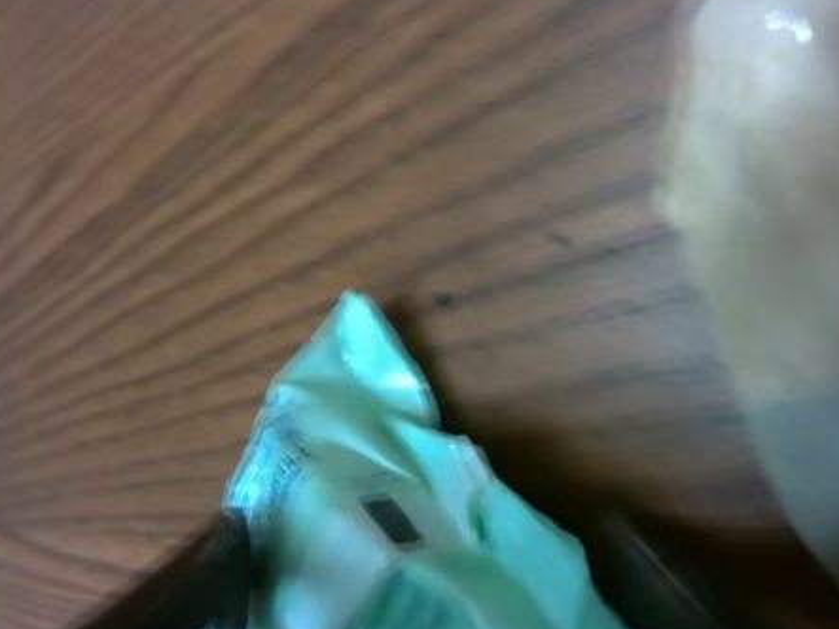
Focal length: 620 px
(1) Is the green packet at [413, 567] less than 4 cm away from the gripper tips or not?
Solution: Yes
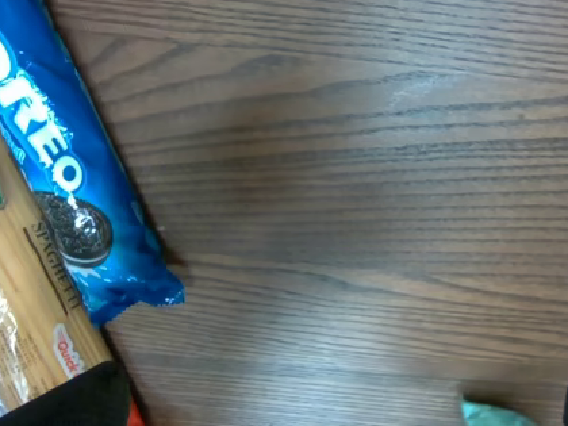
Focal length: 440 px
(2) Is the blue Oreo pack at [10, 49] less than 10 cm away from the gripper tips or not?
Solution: No
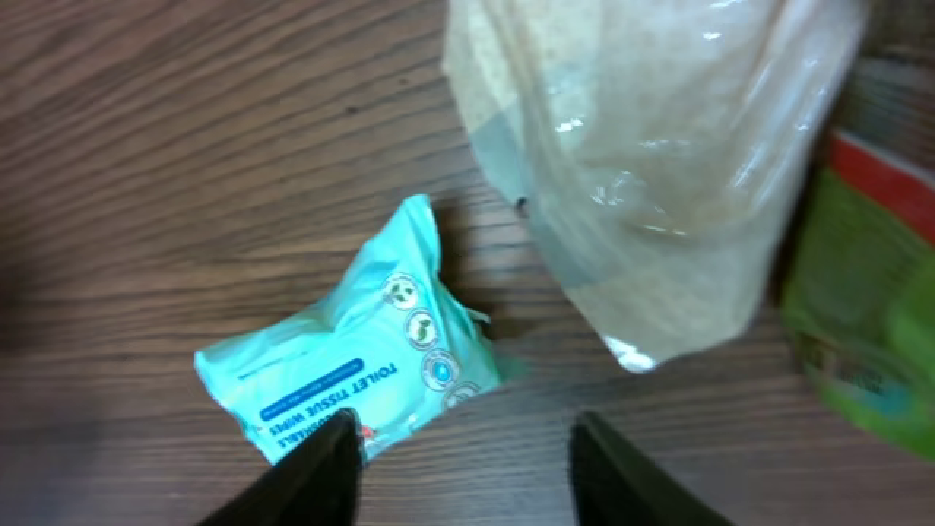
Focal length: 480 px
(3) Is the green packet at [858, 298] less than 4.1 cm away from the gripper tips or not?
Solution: No
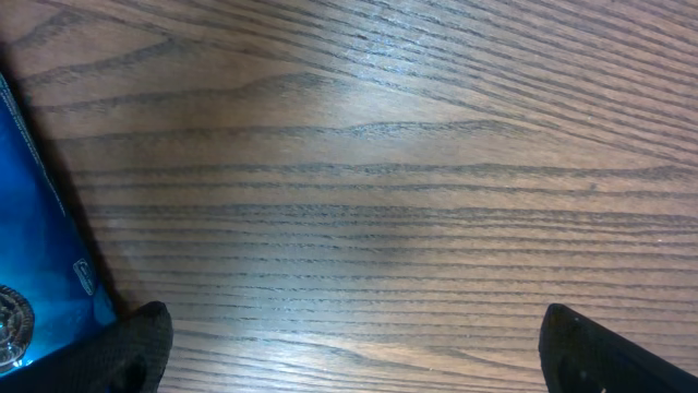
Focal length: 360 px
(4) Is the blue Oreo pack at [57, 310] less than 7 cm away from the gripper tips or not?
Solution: No
